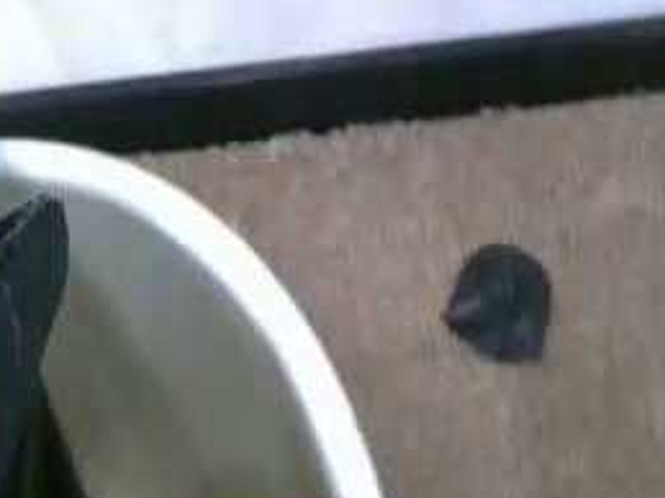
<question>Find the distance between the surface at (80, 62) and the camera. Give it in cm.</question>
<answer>54.1</answer>
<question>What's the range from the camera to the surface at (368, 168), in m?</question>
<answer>0.578</answer>
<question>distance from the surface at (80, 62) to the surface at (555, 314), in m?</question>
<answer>0.326</answer>
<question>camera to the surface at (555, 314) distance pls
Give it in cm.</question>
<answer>52.3</answer>
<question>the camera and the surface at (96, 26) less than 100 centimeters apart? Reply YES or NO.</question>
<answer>YES</answer>
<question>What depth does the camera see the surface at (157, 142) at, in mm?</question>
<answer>587</answer>
